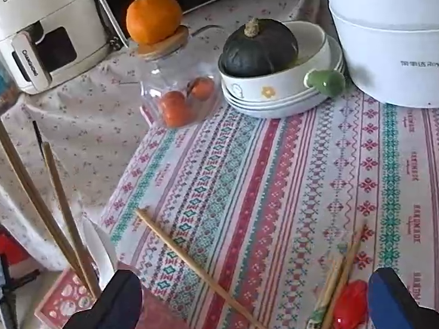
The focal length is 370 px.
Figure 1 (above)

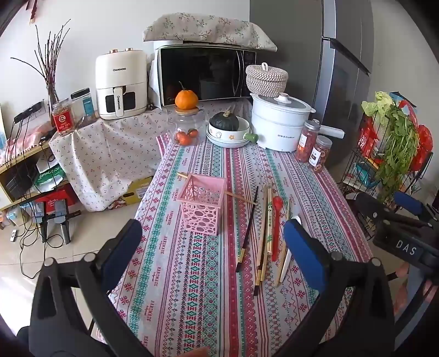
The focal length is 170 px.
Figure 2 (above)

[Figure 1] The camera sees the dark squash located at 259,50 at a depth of 43.6 centimeters.
